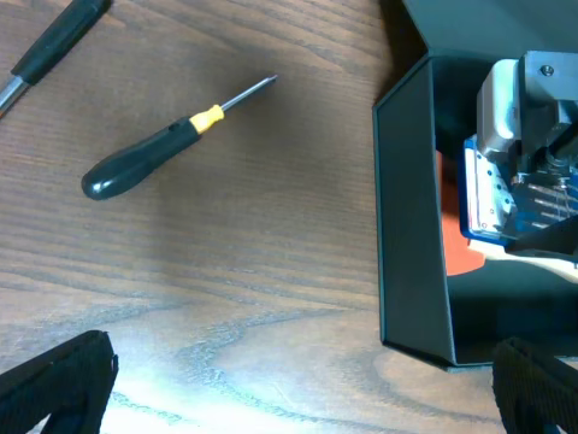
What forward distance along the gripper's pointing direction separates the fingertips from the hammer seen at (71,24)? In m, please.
Around 0.210 m to go.

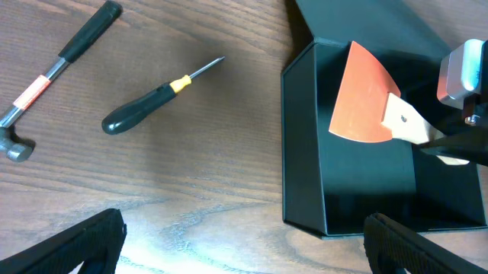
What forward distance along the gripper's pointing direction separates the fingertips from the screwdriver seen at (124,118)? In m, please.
Around 0.152 m to go.

